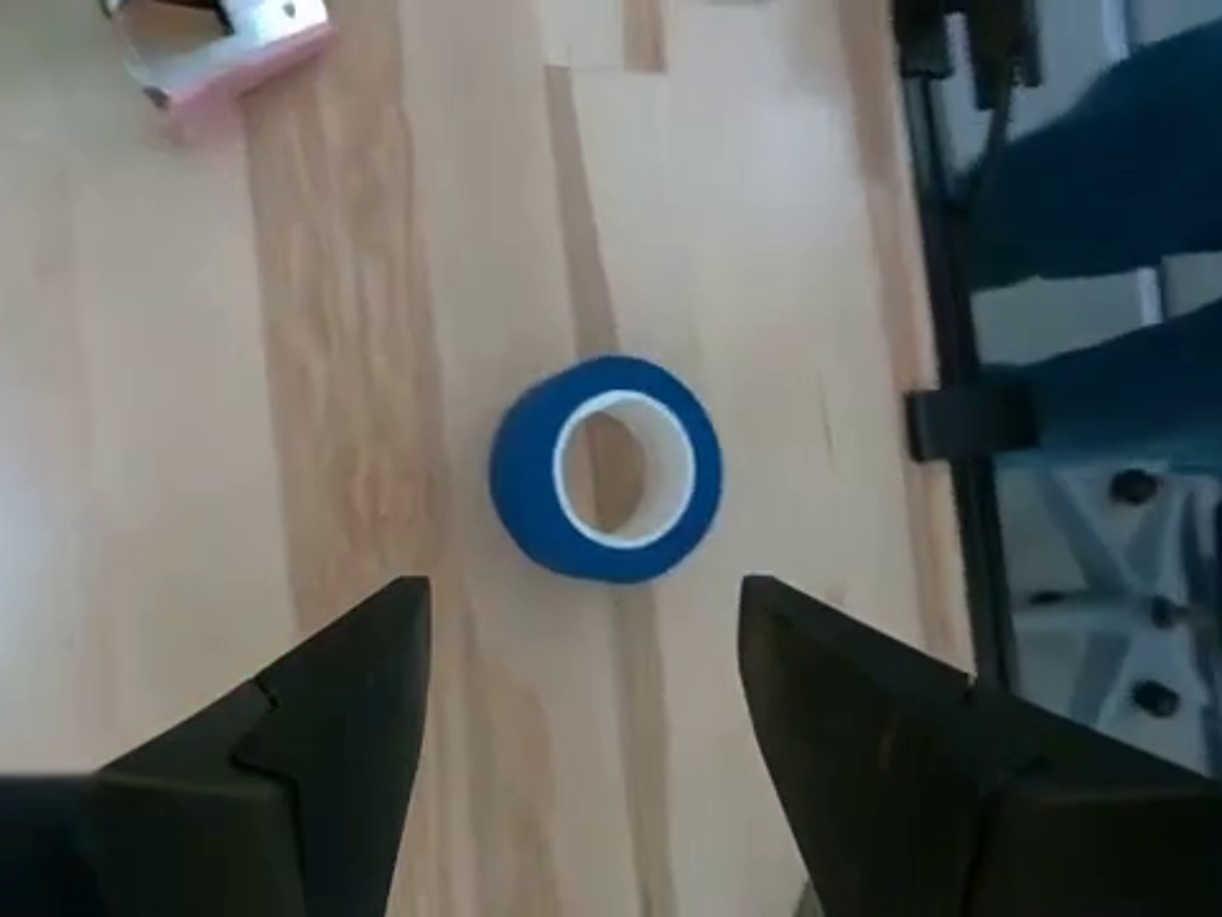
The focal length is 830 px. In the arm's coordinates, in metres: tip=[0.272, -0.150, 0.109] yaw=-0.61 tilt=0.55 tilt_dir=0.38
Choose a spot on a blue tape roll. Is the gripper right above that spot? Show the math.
Blue tape roll: pixel (619, 385)
Spot straight below the gripper: (408, 581)
Offset right in the picture ≈ 0.053 m
Offset up in the picture ≈ 0.053 m
Picture right, in the arm's axes = (cos(yaw), sin(yaw)) = (cos(-0.61), sin(-0.61)) = (0.820, -0.573)
Picture up, in the arm's axes = (-sin(yaw), cos(yaw)) = (0.573, 0.820)
Move = offset right × picture right + offset up × picture up = 0.053 × (0.820, -0.573) + 0.053 × (0.573, 0.820) = (0.074, 0.013) m
New position = tip + move = (0.272, -0.150) + (0.074, 0.013) = (0.346, -0.137) m
Distance to move = √(0.074² + 0.013²) = 0.075 m
Lined up (within 0.02 m)? 0.075 ≥ 0.02, so no
